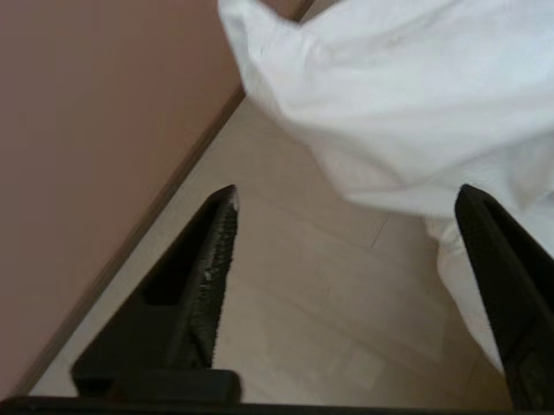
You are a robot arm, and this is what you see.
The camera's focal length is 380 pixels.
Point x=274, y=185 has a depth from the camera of 104.8 centimeters.
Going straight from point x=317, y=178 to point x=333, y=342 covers 42.2 centimeters.
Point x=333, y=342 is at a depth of 84.4 centimeters.
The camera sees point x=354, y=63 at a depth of 27.9 centimeters.
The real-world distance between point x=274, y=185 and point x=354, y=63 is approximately 77.3 centimeters.
